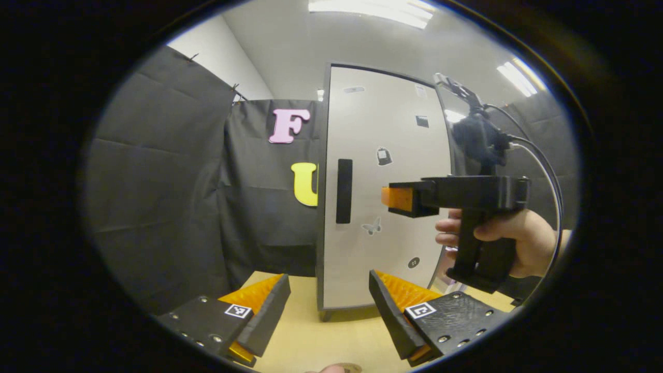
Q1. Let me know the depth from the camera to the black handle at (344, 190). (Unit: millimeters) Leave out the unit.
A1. 354

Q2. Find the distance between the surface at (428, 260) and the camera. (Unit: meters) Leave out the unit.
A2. 0.386

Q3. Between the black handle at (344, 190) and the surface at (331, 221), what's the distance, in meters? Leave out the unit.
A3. 0.081

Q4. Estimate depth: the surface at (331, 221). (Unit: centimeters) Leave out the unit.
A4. 35.4

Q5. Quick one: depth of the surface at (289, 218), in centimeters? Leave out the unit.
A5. 95.2

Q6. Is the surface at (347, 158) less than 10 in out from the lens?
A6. no

